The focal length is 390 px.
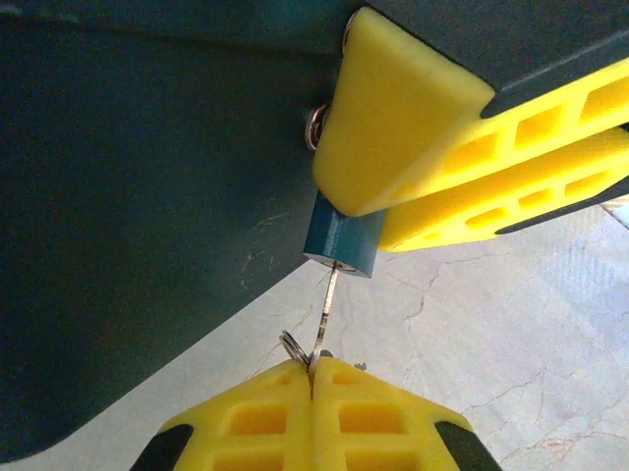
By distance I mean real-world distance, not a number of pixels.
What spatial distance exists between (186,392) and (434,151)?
0.11 meters

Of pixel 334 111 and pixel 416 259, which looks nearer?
pixel 334 111

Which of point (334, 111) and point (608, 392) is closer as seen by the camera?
point (334, 111)

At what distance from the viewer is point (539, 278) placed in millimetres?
299

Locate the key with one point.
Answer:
[328,304]

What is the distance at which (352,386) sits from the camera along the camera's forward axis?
0.08 meters

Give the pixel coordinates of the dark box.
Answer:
[147, 196]

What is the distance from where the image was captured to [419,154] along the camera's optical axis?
0.07 metres

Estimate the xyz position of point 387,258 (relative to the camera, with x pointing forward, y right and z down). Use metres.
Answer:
(0.229, 0.047, 0.013)

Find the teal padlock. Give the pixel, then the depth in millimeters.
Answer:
[341,242], 85 millimeters

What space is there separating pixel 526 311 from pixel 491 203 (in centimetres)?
21.4

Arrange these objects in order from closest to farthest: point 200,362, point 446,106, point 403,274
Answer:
1. point 446,106
2. point 200,362
3. point 403,274

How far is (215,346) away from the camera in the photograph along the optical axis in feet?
0.48

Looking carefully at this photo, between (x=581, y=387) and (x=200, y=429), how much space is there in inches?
10.11

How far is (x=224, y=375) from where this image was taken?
0.14 meters

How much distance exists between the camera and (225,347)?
147mm

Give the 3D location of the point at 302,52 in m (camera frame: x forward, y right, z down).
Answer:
(0.071, -0.001, -0.034)

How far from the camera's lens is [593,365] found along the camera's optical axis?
0.25 meters

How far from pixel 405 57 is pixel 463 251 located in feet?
0.77

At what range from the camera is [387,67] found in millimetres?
67
